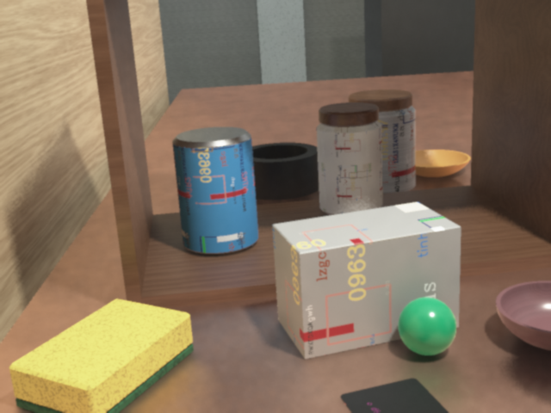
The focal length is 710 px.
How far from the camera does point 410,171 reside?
0.84 meters

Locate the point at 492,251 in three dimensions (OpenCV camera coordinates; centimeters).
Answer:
(19.5, 4.1, 63.5)

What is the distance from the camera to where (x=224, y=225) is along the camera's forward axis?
2.135 feet

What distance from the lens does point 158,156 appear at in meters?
1.12

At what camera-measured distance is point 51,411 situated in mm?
445

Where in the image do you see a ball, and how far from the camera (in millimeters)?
(427, 326), 473 millimeters

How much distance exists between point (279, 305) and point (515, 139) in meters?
0.32

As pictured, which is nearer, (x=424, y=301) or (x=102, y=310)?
(x=424, y=301)

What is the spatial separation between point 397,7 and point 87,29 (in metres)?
1.26

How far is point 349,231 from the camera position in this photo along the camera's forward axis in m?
0.51

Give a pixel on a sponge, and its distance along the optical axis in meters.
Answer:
[102, 360], 0.452 meters

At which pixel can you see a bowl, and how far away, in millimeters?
[439,161], 963 millimeters

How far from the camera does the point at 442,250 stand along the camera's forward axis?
50.5cm

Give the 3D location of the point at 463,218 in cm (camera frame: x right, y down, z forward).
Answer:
(19.2, 1.3, 72.2)

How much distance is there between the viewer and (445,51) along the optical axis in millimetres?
2121

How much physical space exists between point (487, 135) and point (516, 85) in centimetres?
8.9

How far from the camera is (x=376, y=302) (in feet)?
1.64

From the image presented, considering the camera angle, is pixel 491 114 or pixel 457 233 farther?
pixel 491 114

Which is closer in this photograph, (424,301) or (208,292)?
(424,301)

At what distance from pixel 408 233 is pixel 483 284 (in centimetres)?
14.0
